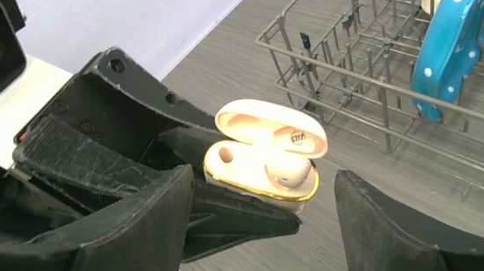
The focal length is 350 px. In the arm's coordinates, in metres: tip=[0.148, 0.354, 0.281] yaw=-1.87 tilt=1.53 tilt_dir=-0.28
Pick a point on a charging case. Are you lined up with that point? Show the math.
Charging case: pixel (265, 176)
Where the gripper would land if lowered vertically: (263, 181)
Gap right in the picture ≈ 0.001 m
Gap up in the picture ≈ 0.003 m
Picture right, in the arm's axes = (cos(yaw), sin(yaw)) = (cos(-1.87), sin(-1.87)) = (-0.295, -0.956)
Picture up, in the arm's axes = (-sin(yaw), cos(yaw)) = (0.956, -0.295)
Move = gap right × picture right + gap up × picture up = 0.001 × (-0.295, -0.956) + 0.003 × (0.956, -0.295) = (0.003, -0.002) m
Goal = tip + move = (0.148, 0.354) + (0.003, -0.002) = (0.151, 0.352) m
Distance to move = √(0.003² + (-0.002)²) = 0.004 m
Lined up (within 0.02 m)? 0.004 < 0.02, so yes
